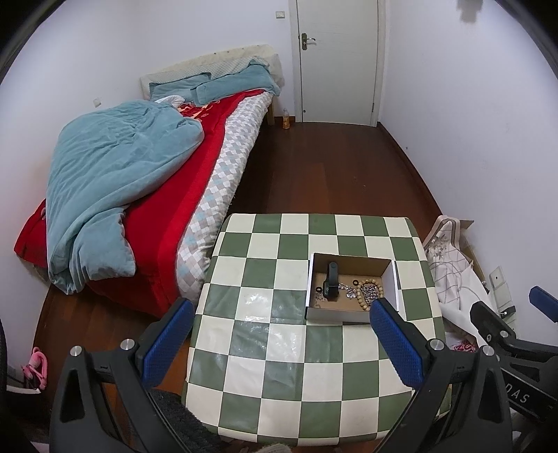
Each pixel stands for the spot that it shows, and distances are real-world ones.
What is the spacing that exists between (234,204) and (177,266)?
2.827ft

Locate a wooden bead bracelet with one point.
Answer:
[371, 296]

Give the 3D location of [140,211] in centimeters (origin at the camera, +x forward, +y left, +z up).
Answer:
(57.6, 44.7, 8.0)

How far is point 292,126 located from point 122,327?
2284 millimetres

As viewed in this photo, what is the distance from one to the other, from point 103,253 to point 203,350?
0.36m

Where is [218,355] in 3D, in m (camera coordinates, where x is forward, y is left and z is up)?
(0.372, 0.125, -0.242)

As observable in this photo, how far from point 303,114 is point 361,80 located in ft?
2.51

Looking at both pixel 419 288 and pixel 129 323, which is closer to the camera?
pixel 419 288

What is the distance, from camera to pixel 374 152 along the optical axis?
168.8 centimetres

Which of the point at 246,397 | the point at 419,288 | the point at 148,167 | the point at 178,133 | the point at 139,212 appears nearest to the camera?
the point at 246,397

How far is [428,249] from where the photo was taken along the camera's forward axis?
0.76m

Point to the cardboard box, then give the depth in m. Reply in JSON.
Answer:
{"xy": [349, 315], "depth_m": 0.371}

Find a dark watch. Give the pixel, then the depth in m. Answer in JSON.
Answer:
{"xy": [331, 284], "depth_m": 0.417}

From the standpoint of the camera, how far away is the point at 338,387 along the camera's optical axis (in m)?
0.32

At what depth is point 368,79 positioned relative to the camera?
64.17 inches

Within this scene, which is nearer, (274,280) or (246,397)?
(246,397)

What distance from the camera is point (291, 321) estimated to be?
41.6cm

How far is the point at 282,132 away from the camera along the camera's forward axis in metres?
1.99

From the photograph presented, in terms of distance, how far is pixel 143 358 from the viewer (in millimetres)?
60

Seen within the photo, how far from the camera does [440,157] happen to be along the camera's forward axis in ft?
3.35

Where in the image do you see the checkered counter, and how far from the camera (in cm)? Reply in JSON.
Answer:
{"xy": [265, 369], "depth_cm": 35.4}
